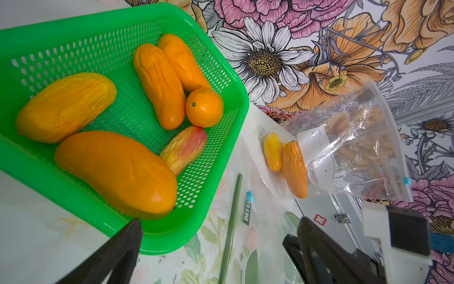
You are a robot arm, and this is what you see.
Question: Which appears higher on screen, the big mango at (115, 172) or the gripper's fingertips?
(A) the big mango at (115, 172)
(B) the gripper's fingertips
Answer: A

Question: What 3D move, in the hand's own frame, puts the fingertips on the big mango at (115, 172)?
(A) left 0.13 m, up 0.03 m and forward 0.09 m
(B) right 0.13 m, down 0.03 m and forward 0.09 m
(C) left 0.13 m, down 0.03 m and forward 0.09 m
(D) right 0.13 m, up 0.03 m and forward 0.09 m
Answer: C

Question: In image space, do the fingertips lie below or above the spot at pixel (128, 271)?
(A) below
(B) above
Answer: B

